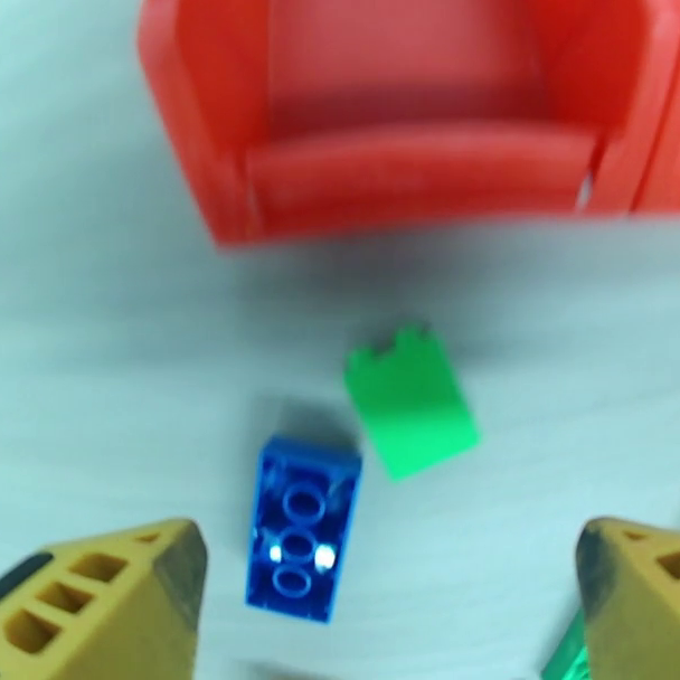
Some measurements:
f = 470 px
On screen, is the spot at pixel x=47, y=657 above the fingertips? no
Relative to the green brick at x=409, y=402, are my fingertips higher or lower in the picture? lower
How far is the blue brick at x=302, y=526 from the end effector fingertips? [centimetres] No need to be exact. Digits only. 6
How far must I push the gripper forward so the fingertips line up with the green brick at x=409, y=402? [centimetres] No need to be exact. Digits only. 6
